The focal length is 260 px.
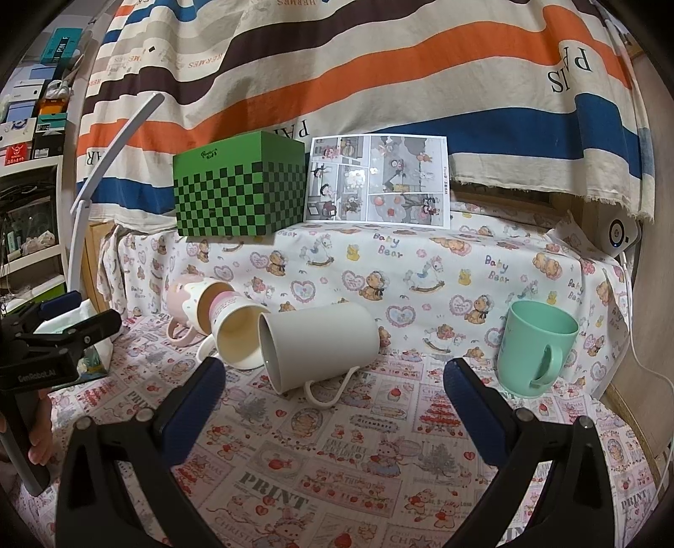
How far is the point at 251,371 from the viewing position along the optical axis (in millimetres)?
277

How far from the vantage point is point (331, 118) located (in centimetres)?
37.8

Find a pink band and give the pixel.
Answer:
(224, 301)

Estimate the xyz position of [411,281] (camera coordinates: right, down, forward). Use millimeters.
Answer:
(86, -3, 285)

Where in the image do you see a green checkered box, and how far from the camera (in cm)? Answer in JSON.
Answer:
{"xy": [239, 189], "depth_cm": 29.3}

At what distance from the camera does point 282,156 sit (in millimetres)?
313

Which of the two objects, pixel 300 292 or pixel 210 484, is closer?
pixel 210 484

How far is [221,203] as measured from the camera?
1.009 ft

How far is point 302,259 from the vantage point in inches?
12.75

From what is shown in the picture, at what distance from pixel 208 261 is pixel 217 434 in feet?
0.866

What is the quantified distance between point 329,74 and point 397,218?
283mm

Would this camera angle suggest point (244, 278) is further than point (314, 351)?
Yes

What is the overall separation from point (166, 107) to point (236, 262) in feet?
1.145

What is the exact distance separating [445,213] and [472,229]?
1.86 inches

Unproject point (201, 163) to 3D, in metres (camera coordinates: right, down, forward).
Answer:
(-0.185, -0.167, 0.294)

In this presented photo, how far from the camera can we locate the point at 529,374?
0.647 feet

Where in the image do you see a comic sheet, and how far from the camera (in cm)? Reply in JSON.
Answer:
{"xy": [379, 181], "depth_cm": 36.8}

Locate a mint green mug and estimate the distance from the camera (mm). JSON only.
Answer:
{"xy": [535, 347], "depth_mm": 189}

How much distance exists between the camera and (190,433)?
0.217 ft

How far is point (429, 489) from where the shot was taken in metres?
0.135

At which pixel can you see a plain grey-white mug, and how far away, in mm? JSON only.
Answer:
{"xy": [324, 342], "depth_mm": 236}

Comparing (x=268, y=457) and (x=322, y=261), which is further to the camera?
(x=322, y=261)
